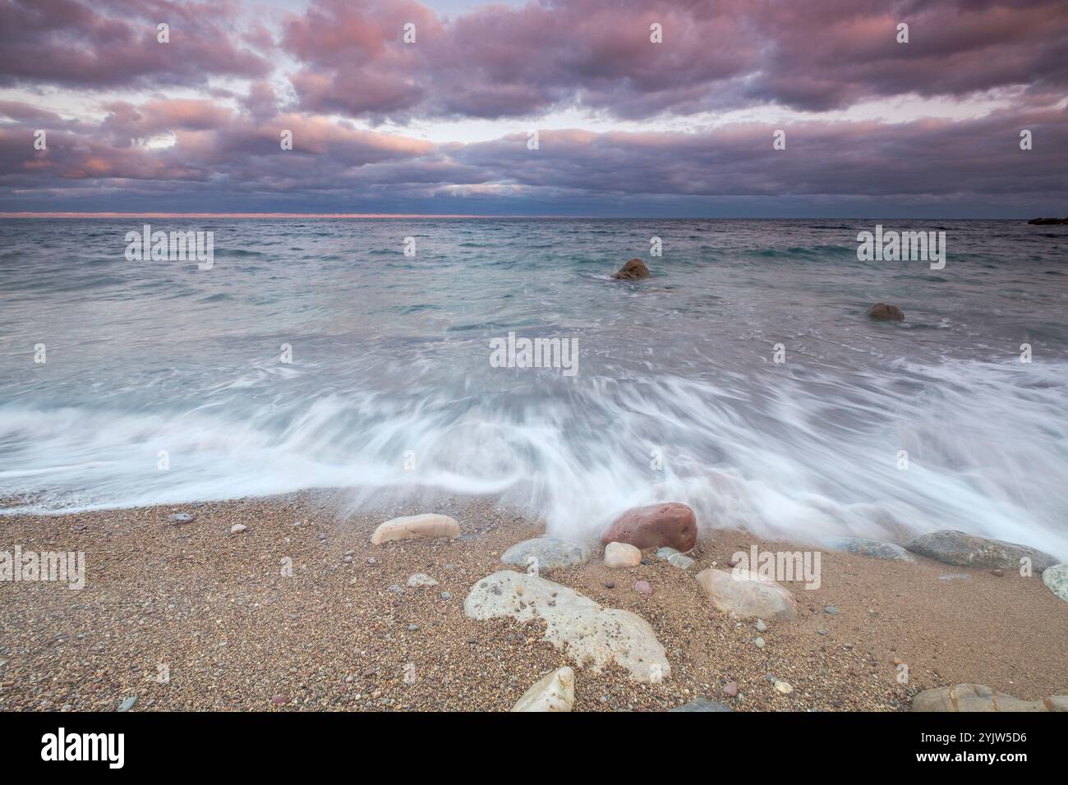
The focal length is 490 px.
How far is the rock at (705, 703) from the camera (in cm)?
217.0
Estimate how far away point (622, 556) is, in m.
3.37
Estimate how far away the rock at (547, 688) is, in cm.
211.9
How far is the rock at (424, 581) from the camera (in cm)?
310.5
